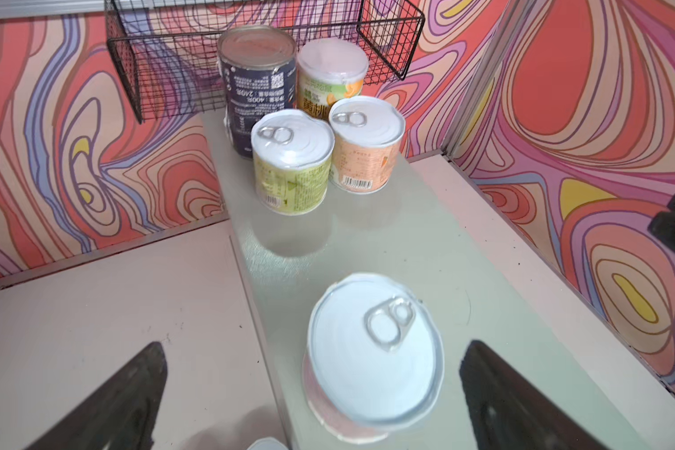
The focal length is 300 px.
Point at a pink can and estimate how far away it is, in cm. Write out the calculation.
Pixel: (374, 358)
Endpoints: (306, 351), (444, 369)
Size in the image = √((444 − 306)² + (369 − 351)²) = 139 px
Physical size ≈ 7.5 cm
Depth = focal length × physical size ÷ size in the image = 300 × 7.5 ÷ 139 = 16.2 cm
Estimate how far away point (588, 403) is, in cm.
20.9
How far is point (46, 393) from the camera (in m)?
0.48
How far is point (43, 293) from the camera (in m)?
0.58
